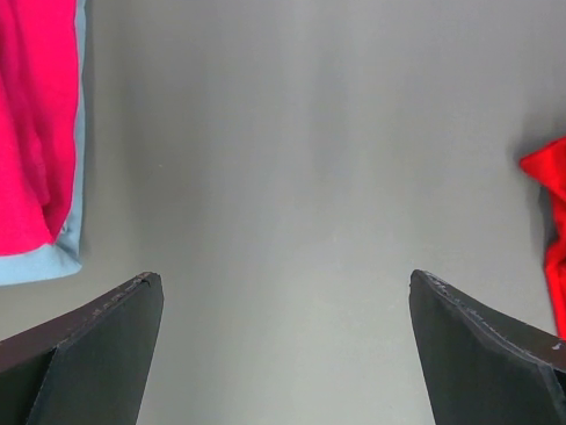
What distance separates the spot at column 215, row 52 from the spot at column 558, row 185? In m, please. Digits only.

0.245

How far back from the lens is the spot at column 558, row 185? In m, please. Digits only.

0.302

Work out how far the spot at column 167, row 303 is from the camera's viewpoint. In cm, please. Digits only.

30.6

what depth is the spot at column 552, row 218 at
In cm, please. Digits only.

32.4

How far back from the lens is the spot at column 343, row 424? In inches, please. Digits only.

12.7

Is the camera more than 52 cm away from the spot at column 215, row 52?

No

